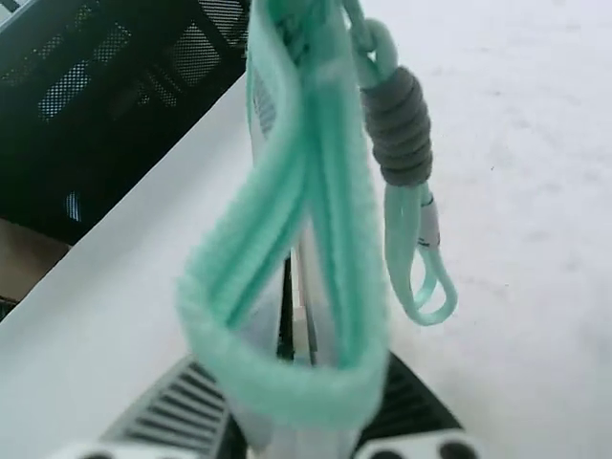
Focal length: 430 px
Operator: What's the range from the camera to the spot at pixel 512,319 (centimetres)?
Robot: ~19.9 centimetres
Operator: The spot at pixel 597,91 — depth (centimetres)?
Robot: ~23.2 centimetres
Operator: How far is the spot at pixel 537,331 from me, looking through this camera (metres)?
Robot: ~0.193 metres
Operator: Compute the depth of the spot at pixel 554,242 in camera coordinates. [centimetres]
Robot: ~20.6 centimetres
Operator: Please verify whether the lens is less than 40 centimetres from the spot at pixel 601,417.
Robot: yes
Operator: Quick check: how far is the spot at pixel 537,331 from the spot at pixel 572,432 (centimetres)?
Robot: ~4.1 centimetres
